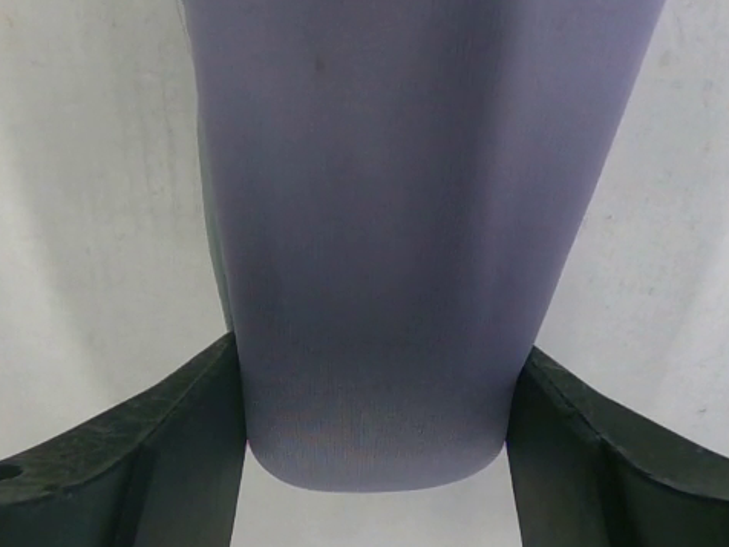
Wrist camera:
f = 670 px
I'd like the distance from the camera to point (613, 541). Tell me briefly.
About 0.08m.

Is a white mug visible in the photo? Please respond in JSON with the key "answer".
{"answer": "no"}

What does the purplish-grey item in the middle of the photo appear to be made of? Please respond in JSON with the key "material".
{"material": "fabric"}

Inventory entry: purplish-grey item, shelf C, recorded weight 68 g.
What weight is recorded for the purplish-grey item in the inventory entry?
The recorded weight is 68 g.

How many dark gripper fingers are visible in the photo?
There are two dark gripper fingers visible.

